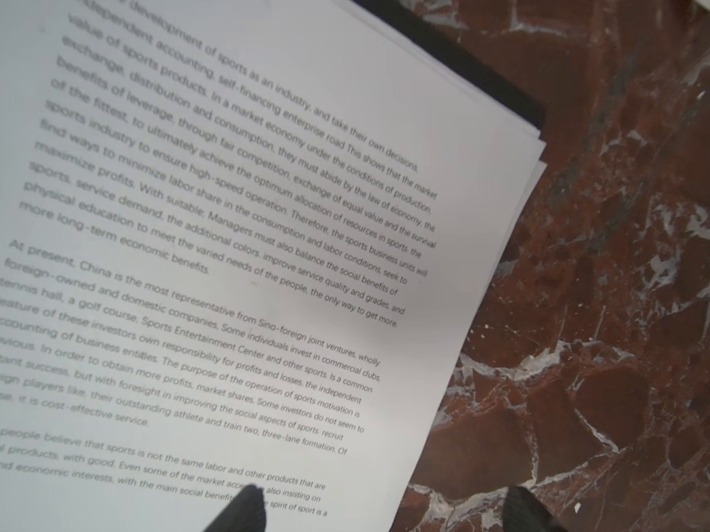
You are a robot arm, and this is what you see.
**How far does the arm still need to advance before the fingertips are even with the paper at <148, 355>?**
5 centimetres

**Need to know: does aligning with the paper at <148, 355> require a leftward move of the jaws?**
yes

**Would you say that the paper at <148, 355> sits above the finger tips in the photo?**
yes

